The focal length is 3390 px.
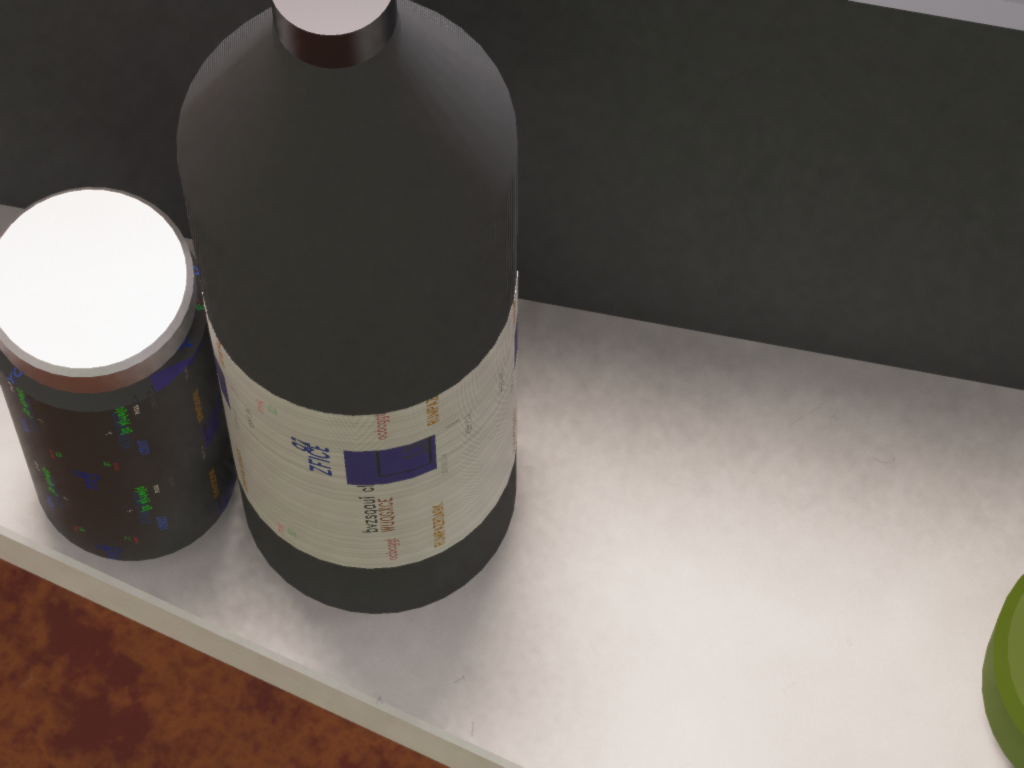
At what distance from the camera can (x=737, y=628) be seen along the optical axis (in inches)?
41.97

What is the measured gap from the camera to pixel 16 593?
6.197ft

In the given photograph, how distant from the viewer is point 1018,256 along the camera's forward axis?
40.05 inches

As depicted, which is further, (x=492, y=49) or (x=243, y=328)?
(x=492, y=49)

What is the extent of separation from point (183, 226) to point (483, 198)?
10.78 inches

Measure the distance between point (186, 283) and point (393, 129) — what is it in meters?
0.146

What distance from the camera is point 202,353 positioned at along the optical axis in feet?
3.211

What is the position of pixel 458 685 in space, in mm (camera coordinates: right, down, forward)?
(-17, 94, 1058)

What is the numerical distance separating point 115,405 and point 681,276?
20.5 cm

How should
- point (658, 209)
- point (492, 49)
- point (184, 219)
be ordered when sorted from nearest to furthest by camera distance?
point (492, 49) < point (658, 209) < point (184, 219)

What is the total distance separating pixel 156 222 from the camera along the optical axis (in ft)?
3.167

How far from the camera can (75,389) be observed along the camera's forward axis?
0.955m

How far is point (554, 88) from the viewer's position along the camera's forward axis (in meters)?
0.981

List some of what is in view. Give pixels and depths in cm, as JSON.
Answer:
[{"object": "bottle", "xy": [360, 292], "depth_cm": 85.7}]

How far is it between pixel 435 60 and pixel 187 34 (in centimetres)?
17.5

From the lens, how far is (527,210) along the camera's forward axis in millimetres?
1055

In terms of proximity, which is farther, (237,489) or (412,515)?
(237,489)

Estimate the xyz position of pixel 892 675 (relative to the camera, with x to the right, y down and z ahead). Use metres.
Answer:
(0.119, 0.091, 1.059)
